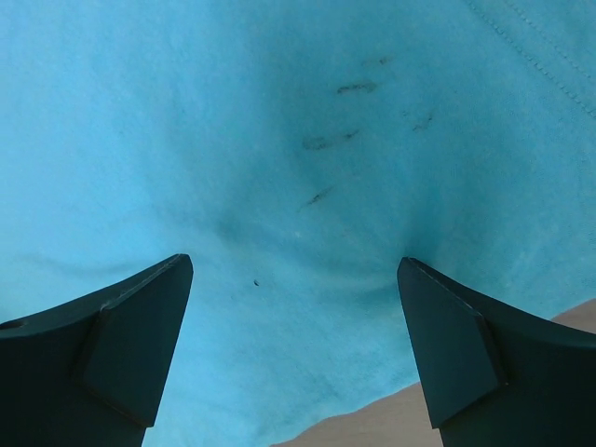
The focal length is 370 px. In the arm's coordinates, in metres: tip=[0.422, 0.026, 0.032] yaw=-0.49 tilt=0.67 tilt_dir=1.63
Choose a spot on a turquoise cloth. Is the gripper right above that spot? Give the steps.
Turquoise cloth: at (299, 144)
Going straight down, the gripper lands at: (301, 258)
Offset right in the image: about -0.003 m
Offset up in the image: about 0.048 m
Image right, in the arm's axes = (cos(yaw), sin(yaw)) = (cos(-0.49), sin(-0.49)) = (0.882, -0.471)
Image up, in the arm's axes = (-sin(yaw), cos(yaw)) = (0.471, 0.882)
Move = offset right * image right + offset up * image up = -0.003 * (0.882, -0.471) + 0.048 * (0.471, 0.882) = (0.020, 0.044) m
Target = tip + move = (0.422, 0.026) + (0.020, 0.044) = (0.442, 0.070) m
Length of the move = sqrt(0.020^2 + 0.044^2) = 0.048 m
Lined up (within 0.02 m)? 0.048 >= 0.02, so no
